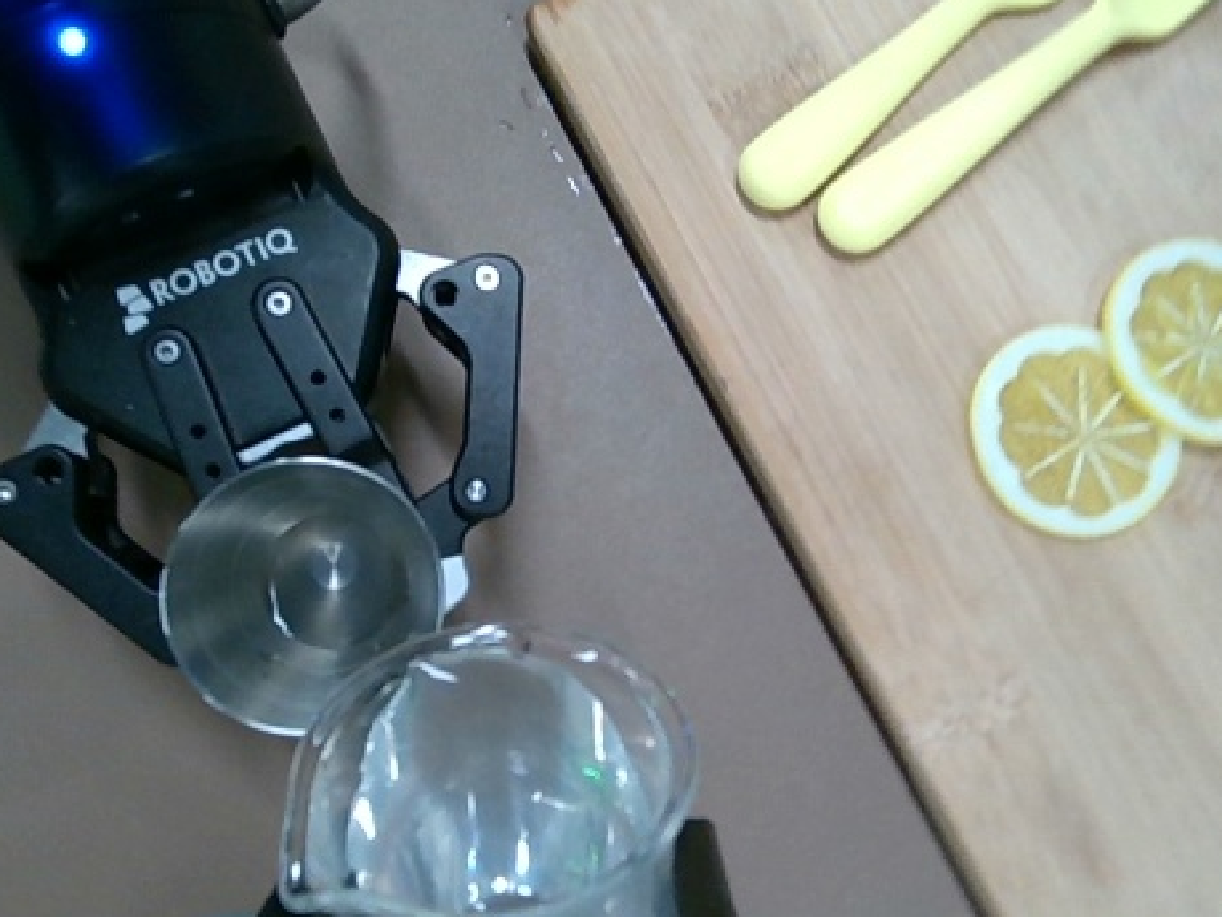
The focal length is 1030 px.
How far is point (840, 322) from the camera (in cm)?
28.6
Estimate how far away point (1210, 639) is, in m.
0.276
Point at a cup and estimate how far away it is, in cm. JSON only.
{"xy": [498, 846], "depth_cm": 14.2}
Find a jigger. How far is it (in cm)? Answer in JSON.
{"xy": [304, 594], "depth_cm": 20.0}
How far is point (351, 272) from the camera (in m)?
0.208
